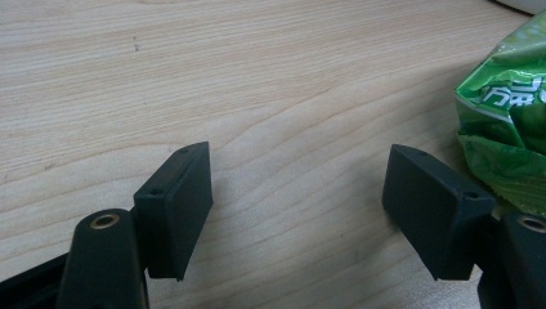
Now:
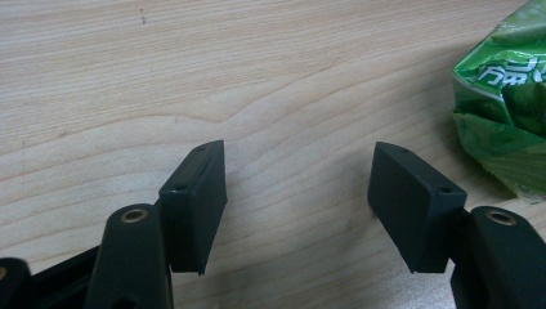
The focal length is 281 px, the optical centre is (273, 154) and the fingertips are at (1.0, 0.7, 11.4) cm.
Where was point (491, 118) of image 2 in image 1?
[500, 140]
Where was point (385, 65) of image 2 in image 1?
[383, 86]
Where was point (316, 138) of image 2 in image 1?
[316, 164]
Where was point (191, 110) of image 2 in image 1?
[185, 137]
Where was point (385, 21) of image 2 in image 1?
[381, 43]
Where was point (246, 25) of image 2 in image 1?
[241, 50]
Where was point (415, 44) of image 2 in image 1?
[412, 65]
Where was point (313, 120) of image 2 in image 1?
[313, 145]
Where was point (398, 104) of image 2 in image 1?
[399, 127]
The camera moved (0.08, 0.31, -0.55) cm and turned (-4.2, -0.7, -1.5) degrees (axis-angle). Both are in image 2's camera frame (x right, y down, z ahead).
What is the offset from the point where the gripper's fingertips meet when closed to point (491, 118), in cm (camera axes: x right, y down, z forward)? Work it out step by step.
Same point in image 1: (500, 140)
Lens distortion: small
Corrected for the turn = (500, 140) rotated by (4.2, 0.7, 1.5) degrees = (508, 125)
Shift in x = 508 - 491 = 17 px
Pixels from centre = 508 - 273 = 235 px
Depth = (focal length * move right - pixels from centre * move ahead) / shift = (281 * 0.08 - 235 * (-0.55)) / 17 = (22.48 - (-129.25)) / 17 = 151.73 / 17 = 8.9 cm
Right of the camera ~ 7.1 cm
Down from the camera ~ -1.2 cm
From the fingertips = (right, down, depth) - fingertips = (7.1, -1.2, 8.9) - (1.0, 0.7, 11.4) = (6.1, -1.9, -2.5) cm
Between the fingers? no
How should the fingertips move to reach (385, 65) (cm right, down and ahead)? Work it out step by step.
Same point in image 1: (383, 86)
Lens distortion: small
Corrected for the turn = (383, 86) rotated by (4.2, 0.7, 1.5) degrees = (391, 66)
Shift in x = 391 - 385 = 6 px, too small to triangulate
Depth ~ 13.5 cm
Right of the camera ~ 5.5 cm
Down from the camera ~ -4.4 cm
From the fingertips = (right, down, depth) - fingertips = (5.5, -4.4, 13.5) - (1.0, 0.7, 11.4) = (4.5, -5.1, 2.1) cm
Between the fingers? no
